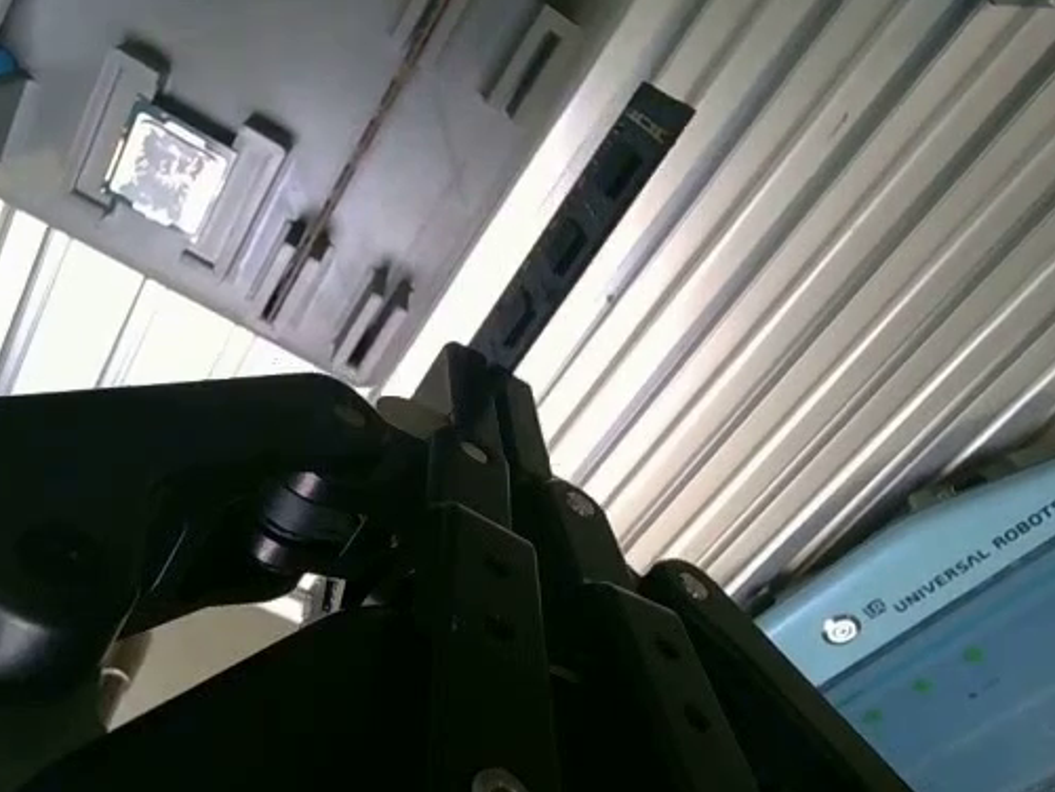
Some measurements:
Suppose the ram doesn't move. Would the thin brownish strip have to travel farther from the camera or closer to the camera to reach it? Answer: closer
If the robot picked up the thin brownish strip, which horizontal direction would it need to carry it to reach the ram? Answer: right
